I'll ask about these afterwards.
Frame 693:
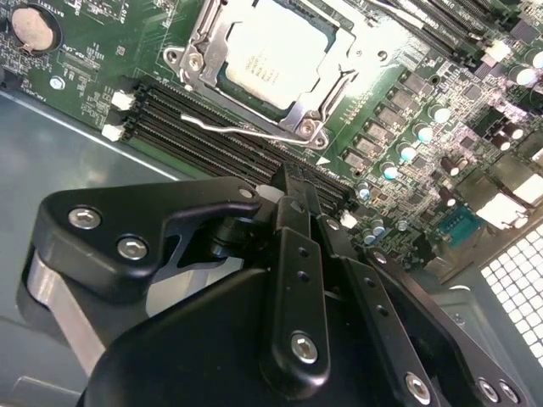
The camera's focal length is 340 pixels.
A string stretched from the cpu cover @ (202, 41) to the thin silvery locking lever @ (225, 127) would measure 4.8 cm.
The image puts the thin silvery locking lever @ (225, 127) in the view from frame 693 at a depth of 19.6 cm.
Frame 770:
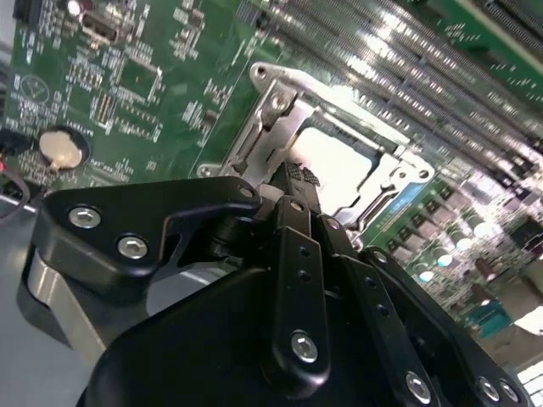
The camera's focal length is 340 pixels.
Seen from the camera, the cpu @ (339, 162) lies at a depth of 15.7 cm.
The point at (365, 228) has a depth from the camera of 18.1 cm.
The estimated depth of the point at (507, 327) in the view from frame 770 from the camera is 21.0 cm.
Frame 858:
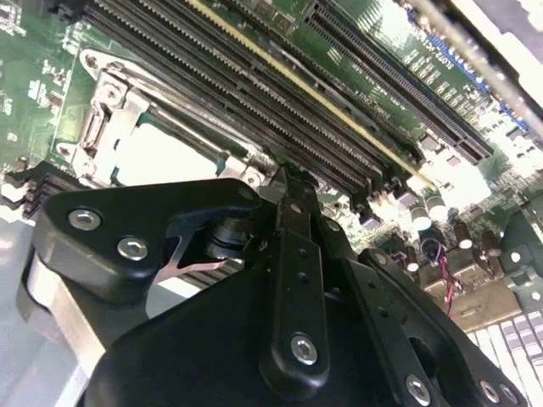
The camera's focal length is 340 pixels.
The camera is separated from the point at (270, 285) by 7.9 cm.
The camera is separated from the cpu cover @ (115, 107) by 14.3 cm.
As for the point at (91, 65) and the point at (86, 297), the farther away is the point at (91, 65).
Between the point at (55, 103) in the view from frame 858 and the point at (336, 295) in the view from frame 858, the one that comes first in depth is the point at (336, 295) in the view from frame 858.
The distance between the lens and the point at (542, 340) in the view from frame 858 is 14.1 cm.
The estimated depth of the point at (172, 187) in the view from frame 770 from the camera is 9.6 cm.
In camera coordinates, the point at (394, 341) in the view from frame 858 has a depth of 7.4 cm.
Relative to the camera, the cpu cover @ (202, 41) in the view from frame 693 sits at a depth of 16.7 cm.
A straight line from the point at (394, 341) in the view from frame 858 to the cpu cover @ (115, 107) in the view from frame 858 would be 13.6 cm long.
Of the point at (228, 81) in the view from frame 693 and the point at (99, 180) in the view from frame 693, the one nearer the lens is the point at (228, 81) in the view from frame 693.
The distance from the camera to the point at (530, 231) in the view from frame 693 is 18.3 cm.
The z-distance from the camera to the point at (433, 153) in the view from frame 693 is 19.9 cm.
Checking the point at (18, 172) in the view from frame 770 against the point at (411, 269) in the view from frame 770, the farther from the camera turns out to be the point at (411, 269) in the view from frame 770.
